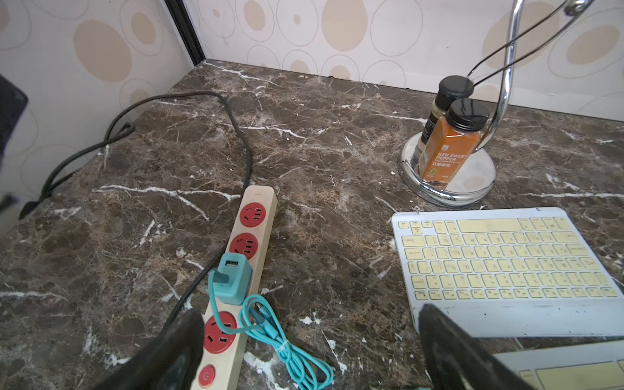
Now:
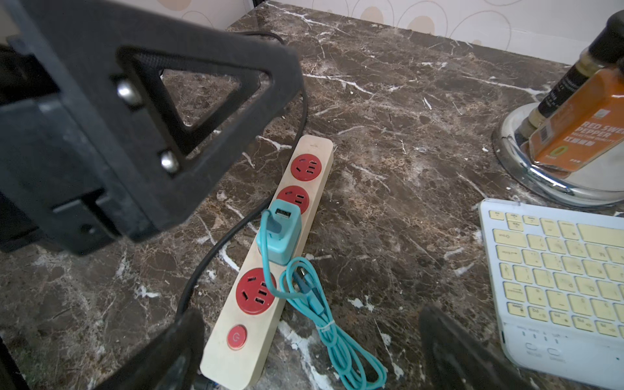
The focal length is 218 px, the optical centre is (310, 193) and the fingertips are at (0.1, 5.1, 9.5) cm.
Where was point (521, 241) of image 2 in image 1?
[421, 242]
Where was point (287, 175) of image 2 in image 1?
[237, 224]
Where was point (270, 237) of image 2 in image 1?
[221, 286]
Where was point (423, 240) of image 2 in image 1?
[353, 256]
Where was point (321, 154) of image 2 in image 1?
[264, 201]
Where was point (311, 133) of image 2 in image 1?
[256, 180]
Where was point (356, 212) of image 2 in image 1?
[300, 244]
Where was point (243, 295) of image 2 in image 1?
[209, 339]
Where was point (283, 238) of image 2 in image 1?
[233, 284]
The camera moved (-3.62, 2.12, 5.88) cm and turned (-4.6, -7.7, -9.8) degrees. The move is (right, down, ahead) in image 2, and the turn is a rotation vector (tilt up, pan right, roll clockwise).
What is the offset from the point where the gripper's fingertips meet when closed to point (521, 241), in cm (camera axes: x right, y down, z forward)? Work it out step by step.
Match in image 1: (421, 242)
Lens distortion: small
Corrected for the turn = (421, 242) rotated by (4.6, 7.7, 9.8) degrees = (449, 249)
Shift in x = 449 - 521 = -72 px
Pixels from centre = 449 - 310 = 139 px
Depth = (focal length × move right - pixels from centre × move ahead) / shift = (218 × (-3.62) - 139 × 5.88) / (-72) = (-789.16 - 817.32) / (-72) = -1606.48 / (-72) = 22.3 cm
Right of the camera ≈ 21.6 cm
Down from the camera ≈ 4.6 cm
Offset = (right, down, depth) - fingertips = (21.6, 4.6, 22.3) - (0.1, 5.1, 9.5) = (21.5, -0.5, 12.8) cm
Between the fingers? no
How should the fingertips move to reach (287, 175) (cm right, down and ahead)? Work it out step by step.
Match in image 1: (237, 224)
Lens distortion: small
Corrected for the turn = (237, 224) rotated by (4.6, 7.7, 9.8) degrees = (266, 196)
Shift in x = 266 - 287 = -21 px
Pixels from centre = 266 - 310 = -44 px
Depth = (focal length × move right - pixels from centre × move ahead) / shift = (218 × (-3.62) - (-44) × 5.88) / (-21) = (-789.16 - (-258.72)) / (-21) = -530.44 / (-21) = 25.3 cm
Right of the camera = (x - centre x) × depth / focal length = (287 - 310) × 25.3 / 218 = -2.7 cm
Down from the camera = (y - centre y) × depth / focal length = (175 - 193) × 25.3 / 218 = -2.1 cm
Offset = (right, down, depth) - fingertips = (-2.7, -2.1, 25.3) - (0.1, 5.1, 9.5) = (-2.8, -7.2, 15.8) cm
Between the fingers? no
